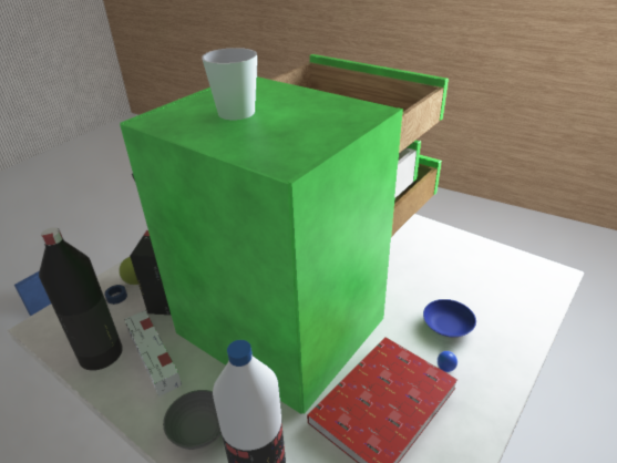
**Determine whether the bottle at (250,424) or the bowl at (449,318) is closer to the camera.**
It looks like the bottle is nearer.

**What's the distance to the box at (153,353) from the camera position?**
It's 0.951 metres away.

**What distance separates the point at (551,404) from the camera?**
Looks like 1.940 metres.

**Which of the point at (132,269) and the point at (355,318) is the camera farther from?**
The point at (132,269) is deeper.

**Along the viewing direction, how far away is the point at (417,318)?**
About 1.064 metres.

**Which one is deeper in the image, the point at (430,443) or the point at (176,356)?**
I'd go with the point at (176,356).

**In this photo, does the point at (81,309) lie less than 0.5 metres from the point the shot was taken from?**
no

